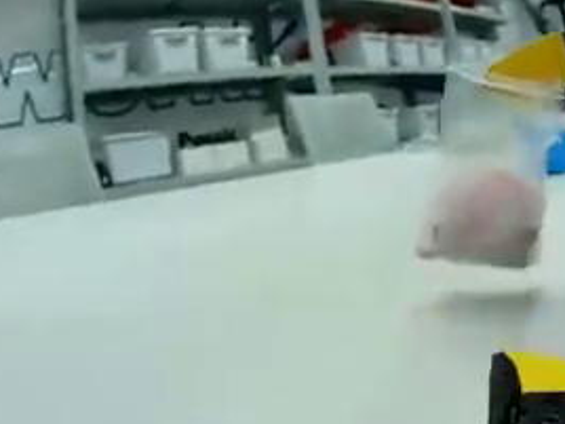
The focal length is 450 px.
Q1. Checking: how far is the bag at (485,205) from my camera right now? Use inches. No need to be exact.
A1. Approximately 8 inches.

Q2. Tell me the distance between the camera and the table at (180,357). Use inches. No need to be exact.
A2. Its depth is about 9 inches.

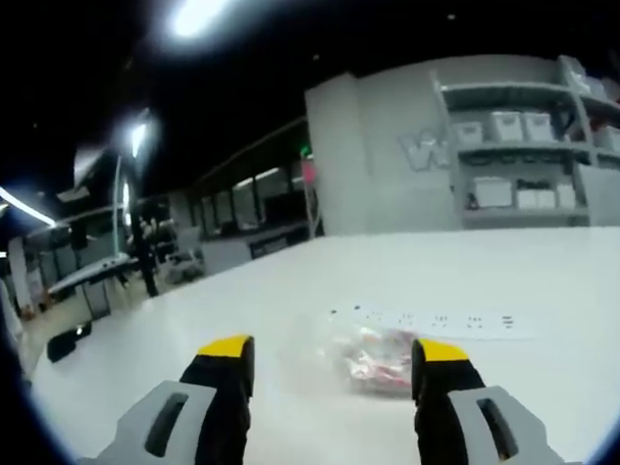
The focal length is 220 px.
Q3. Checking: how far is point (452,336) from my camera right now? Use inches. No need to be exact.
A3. Approximately 7 inches.

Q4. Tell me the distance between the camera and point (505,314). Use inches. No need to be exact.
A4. Its depth is about 7 inches.

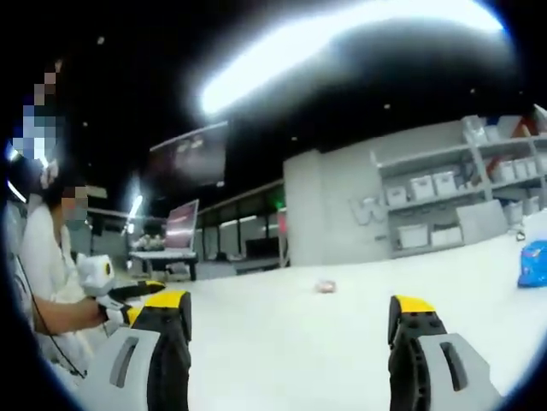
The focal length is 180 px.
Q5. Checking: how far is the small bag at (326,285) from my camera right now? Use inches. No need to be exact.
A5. Approximately 20 inches.

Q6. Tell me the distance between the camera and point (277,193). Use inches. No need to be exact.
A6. Its depth is about 150 inches.

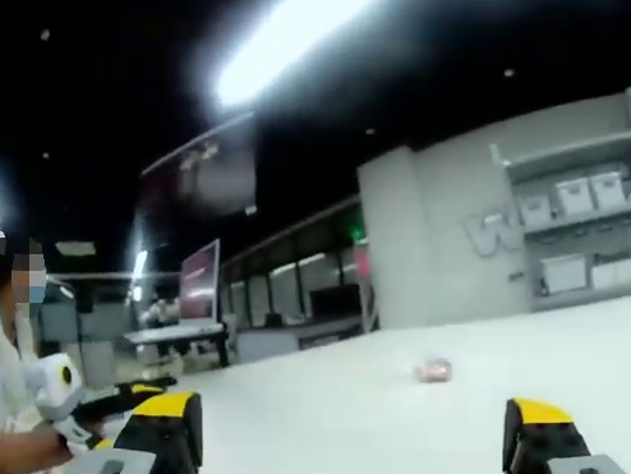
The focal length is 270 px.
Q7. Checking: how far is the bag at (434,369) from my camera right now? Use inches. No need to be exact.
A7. Approximately 15 inches.

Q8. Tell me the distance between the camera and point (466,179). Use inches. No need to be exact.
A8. Its depth is about 96 inches.

